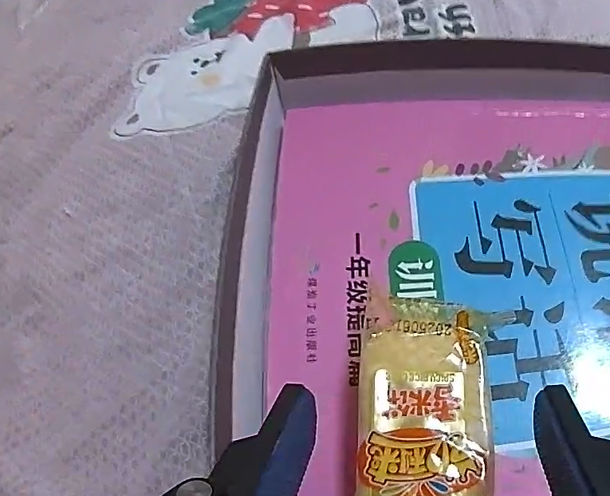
Tell me how far into the scene the mauve bedsheet at (77, 279) sits, measured from the camera. Answer in a sentence. The photo places the mauve bedsheet at (77, 279) at a depth of 20.7cm.
Out of the pink book at (357, 168) and the yellow snack packet at (421, 454), which is closer in? Answer in a sentence. Of the pink book at (357, 168) and the yellow snack packet at (421, 454), the lower depth value goes to the yellow snack packet.
What is the distance between the camera and the shallow box at (521, 65)? Answer in a sentence. In this image, the depth of the shallow box at (521, 65) is roughly 21.0cm.
Estimate, in the real 3D scene, the distance from the pink book at (357, 168) to the mauve bedsheet at (77, 279). Answer in a sentence. The distance separating the pink book at (357, 168) and the mauve bedsheet at (77, 279) is roughly 13.5cm.
Camera-to-pixel (61, 255) range? Answer in a sentence. The camera is separated from pixel (61, 255) by 21.7cm.
Which is the more distant of pixel (390, 151) and pixel (274, 464)? Answer in a sentence. Of pixel (390, 151) and pixel (274, 464), the one farther from the camera is pixel (390, 151).
